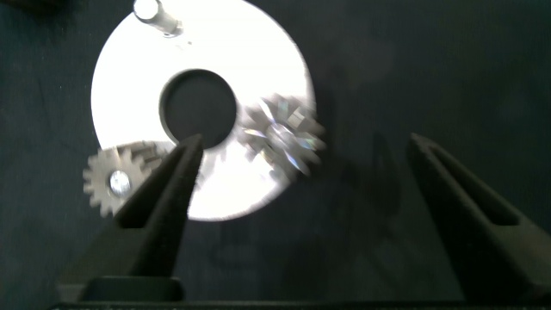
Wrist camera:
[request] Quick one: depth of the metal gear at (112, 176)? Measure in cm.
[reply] 15.0 cm
